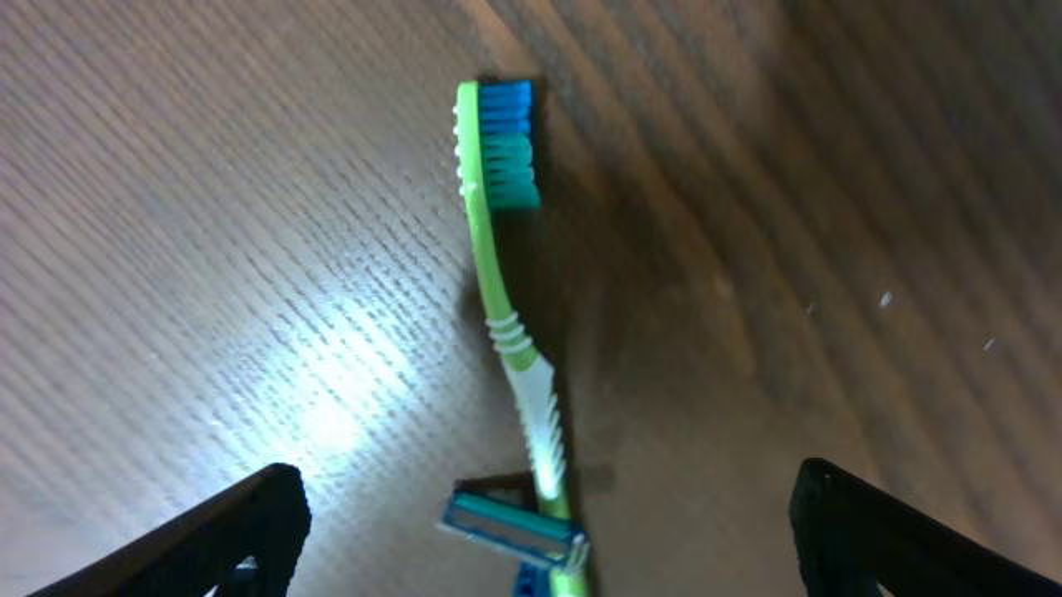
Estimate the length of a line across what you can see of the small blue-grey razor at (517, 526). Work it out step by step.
Real size: about 1.1 cm
Edge pixels: (510, 553), (522, 510)
Size in the image = sqrt((522 - 510)^2 + (553 - 510)^2) = 45 px
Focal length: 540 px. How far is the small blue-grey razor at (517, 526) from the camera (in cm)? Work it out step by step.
Depth = focal length * real size / size in the image = 540 * 1.1 / 45 = 13.2 cm
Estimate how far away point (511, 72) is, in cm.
13.1
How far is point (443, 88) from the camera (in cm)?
13.3
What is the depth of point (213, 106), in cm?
13.6
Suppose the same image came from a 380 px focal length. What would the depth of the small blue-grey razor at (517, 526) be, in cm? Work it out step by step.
Depth = focal length * real size / size in the image = 380 * 1.1 / 45 = 9.3 cm
